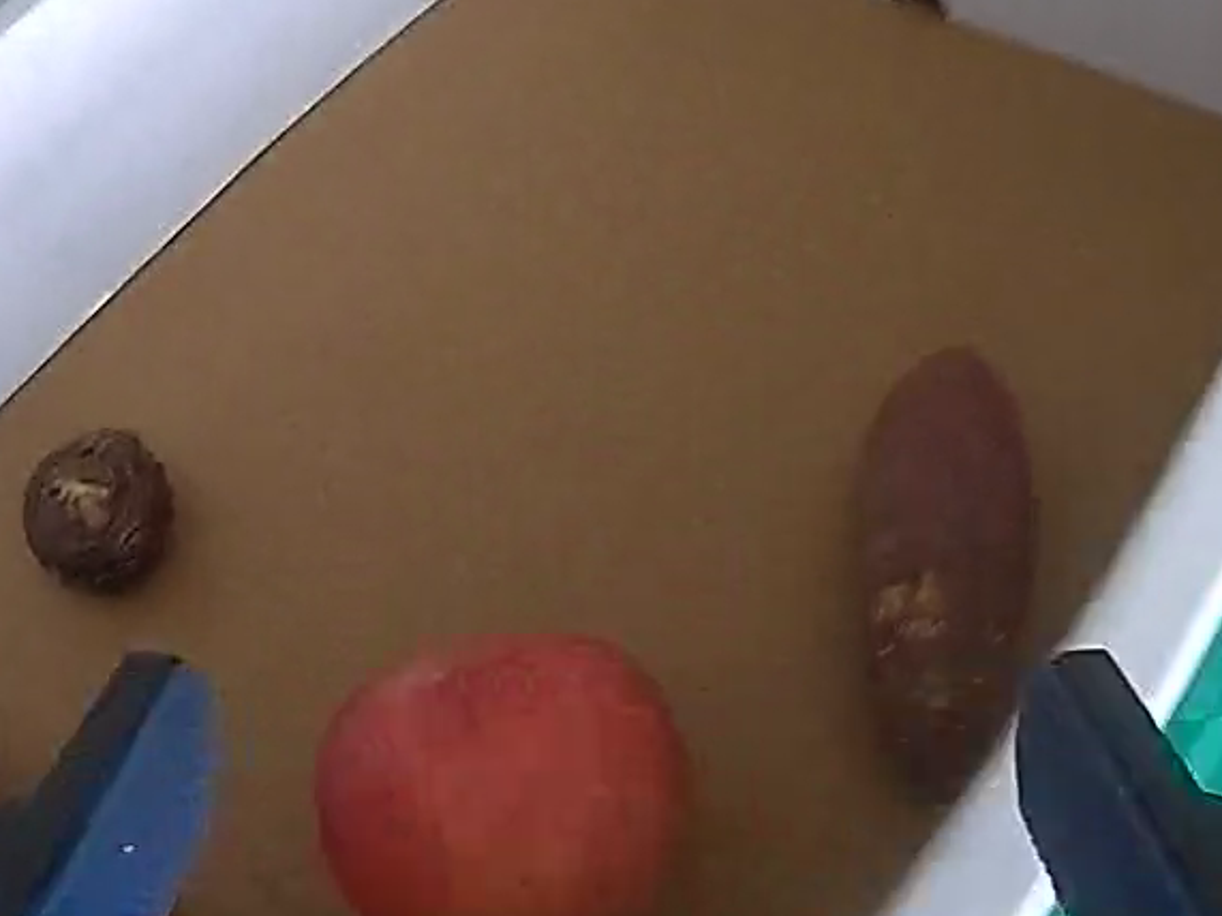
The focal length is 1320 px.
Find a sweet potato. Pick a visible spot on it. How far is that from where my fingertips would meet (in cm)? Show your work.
Where the fingertips would meet: pixel (617, 685), depth ~ 12.9 cm
Sweet potato: pixel (951, 510), depth ~ 23.8 cm
Ahead = object depth - fingertip depth = 23.8 - 12.9 = 10.9 cm
Right of the fingertips ~ 6.3 cm
Down from the fingertips ~ -0.2 cm
Distance = sqrt(ahead**2 + right**2 + down**2) = sqrt(10.9**2 + 6.3**2 + (-0.2)**2) = 12.6 cm
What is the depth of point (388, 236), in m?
0.359
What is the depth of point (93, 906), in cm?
8.2
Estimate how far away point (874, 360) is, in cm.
30.4
